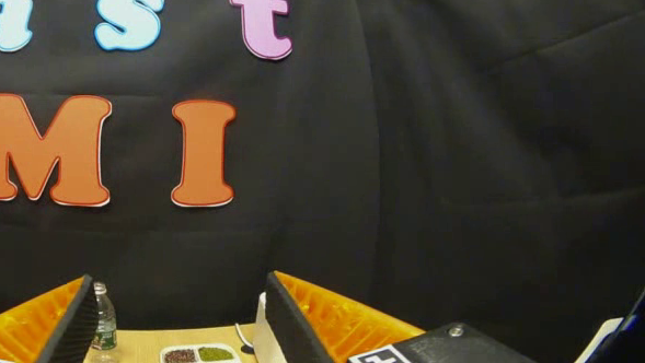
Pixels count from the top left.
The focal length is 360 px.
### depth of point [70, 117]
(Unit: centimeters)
That's 72.4 centimeters.

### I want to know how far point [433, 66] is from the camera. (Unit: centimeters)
Looks like 106.5 centimeters.

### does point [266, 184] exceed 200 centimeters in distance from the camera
no

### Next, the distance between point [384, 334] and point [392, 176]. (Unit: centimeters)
I'd say 106.7 centimeters.

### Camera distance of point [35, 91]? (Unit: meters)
Depth: 0.673 meters.

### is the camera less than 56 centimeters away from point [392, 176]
no

